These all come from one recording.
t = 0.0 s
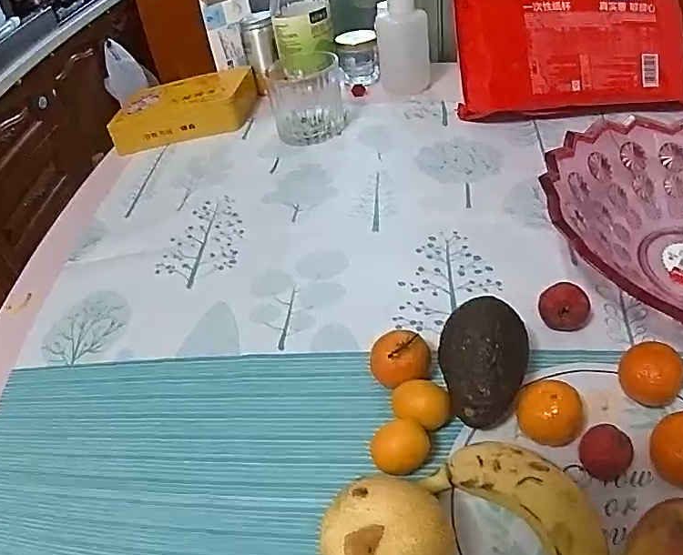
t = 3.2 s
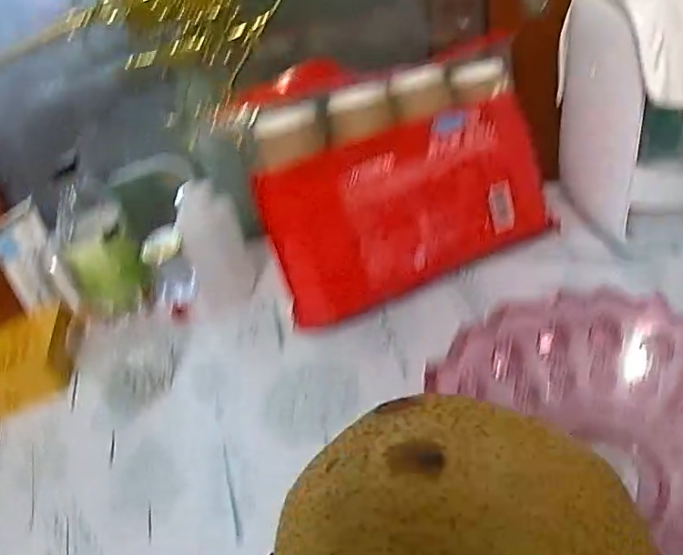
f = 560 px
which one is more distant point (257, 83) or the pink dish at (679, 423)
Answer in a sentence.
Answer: Seen from the camera, of point (257, 83) and the pink dish at (679, 423) the further one is point (257, 83).
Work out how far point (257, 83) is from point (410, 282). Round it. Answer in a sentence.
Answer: In the real scene, point (257, 83) and point (410, 282) are separated by 29 centimetres, point to point.
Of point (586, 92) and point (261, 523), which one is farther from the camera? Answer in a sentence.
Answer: Measured from the camera, the farther of point (261, 523) and point (586, 92) is point (586, 92).
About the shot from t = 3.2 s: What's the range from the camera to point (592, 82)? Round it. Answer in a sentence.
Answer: From where the picture was taken, point (592, 82) is about 49 centimetres away.
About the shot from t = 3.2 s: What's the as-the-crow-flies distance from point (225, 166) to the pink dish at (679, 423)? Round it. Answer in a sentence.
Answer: The real-world distance between point (225, 166) and the pink dish at (679, 423) is approximately 55 centimetres.
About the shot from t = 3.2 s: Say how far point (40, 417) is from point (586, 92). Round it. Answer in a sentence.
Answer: Point (586, 92) lies at a distance from point (40, 417) of about 65 centimetres.
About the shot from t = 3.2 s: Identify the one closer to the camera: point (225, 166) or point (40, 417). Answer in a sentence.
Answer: Of the two, point (225, 166) and point (40, 417), the one nearest the camera is point (40, 417).
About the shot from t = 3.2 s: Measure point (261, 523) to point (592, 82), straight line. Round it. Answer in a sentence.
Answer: Taking depth into account, point (261, 523) and point (592, 82) are 50 centimetres apart.
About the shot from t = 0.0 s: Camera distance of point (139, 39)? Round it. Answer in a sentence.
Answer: From the lens, point (139, 39) is about 194 centimetres away.
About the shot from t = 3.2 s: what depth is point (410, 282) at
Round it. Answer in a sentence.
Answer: The z-distance from the camera to point (410, 282) is 52 centimetres.
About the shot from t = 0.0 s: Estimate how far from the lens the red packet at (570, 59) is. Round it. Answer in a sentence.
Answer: The range from the camera to the red packet at (570, 59) is 55 centimetres.
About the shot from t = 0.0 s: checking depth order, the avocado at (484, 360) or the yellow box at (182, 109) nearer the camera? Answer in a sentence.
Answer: When the avocado at (484, 360) and the yellow box at (182, 109) are compared by distance to the camera, the closer is the avocado.
